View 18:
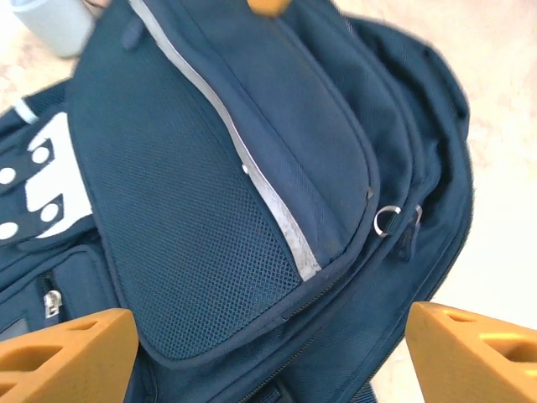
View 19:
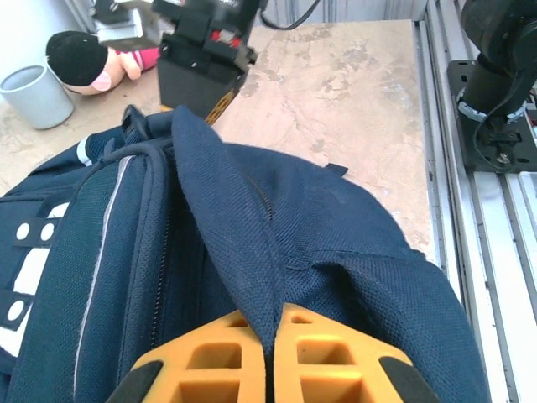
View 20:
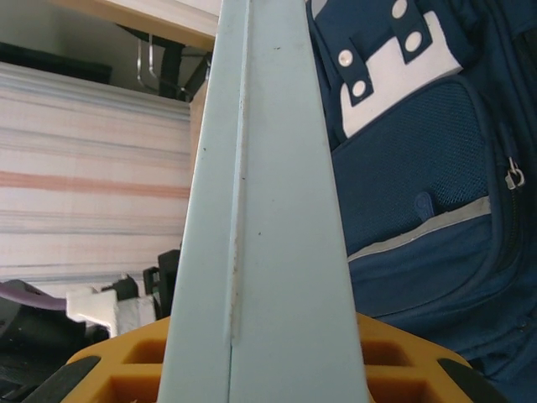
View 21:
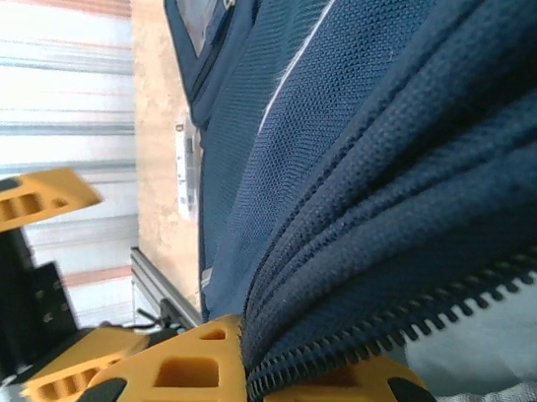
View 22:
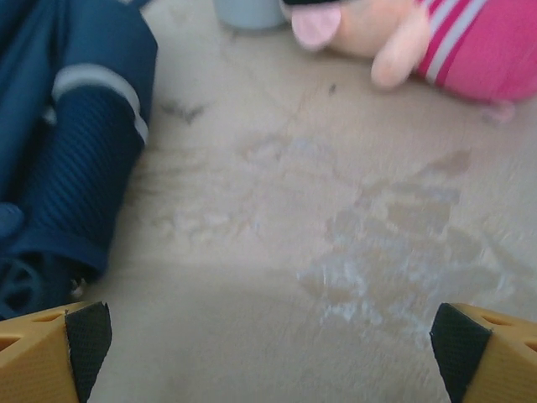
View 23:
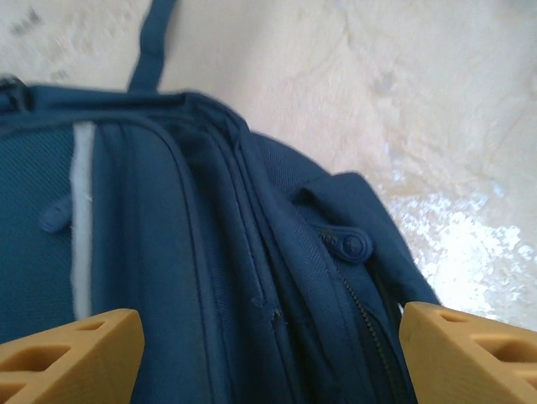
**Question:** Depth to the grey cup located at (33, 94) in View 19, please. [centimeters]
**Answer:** 46.5

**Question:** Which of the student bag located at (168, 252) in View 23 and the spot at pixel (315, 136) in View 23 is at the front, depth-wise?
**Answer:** student bag located at (168, 252) in View 23

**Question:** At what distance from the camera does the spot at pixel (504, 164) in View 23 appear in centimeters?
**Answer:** 20.7

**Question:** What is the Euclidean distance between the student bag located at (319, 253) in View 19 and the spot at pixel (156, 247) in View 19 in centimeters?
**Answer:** 6.5

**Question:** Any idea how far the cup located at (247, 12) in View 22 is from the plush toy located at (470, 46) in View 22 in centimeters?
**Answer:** 15.8

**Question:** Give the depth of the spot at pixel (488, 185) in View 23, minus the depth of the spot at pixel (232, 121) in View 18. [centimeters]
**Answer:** 5.3

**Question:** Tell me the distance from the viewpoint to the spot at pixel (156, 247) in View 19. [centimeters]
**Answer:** 13.0

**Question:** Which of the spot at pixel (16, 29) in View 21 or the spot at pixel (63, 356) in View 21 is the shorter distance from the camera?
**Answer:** spot at pixel (63, 356) in View 21

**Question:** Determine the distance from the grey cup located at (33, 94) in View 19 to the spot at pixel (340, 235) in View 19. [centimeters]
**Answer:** 52.7

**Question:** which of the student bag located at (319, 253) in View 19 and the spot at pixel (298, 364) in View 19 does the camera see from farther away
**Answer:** student bag located at (319, 253) in View 19

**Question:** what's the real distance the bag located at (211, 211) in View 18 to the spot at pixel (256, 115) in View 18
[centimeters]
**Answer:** 5.4

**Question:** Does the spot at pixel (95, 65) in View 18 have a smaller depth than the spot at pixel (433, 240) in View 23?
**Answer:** no

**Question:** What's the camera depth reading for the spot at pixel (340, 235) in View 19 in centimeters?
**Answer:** 11.8

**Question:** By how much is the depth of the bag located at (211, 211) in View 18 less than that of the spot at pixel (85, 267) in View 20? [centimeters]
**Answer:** 60.9

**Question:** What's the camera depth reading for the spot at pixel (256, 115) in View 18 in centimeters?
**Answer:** 15.0

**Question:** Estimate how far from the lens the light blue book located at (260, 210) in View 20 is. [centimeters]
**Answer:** 6.7

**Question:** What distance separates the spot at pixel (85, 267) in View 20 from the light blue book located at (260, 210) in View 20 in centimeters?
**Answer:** 84.4

